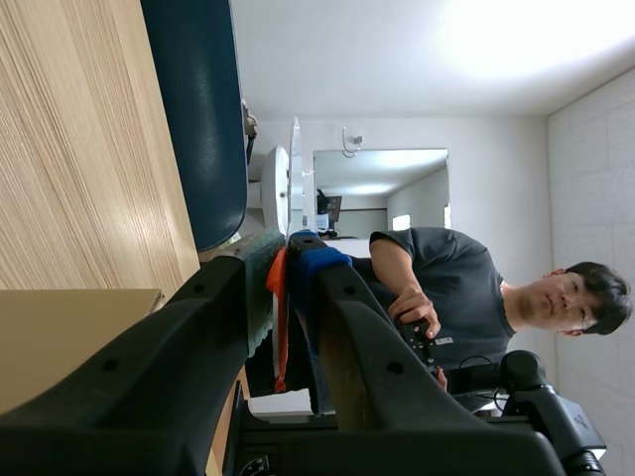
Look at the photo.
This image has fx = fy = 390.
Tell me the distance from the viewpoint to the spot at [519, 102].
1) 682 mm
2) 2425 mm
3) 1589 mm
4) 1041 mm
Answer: 2) 2425 mm
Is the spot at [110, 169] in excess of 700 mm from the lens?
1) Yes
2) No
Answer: 2) No
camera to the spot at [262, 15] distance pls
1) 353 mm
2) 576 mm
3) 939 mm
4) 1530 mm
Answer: 4) 1530 mm
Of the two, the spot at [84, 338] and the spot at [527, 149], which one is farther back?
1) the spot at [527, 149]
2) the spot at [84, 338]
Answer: 1) the spot at [527, 149]
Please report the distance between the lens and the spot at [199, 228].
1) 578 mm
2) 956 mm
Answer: 1) 578 mm
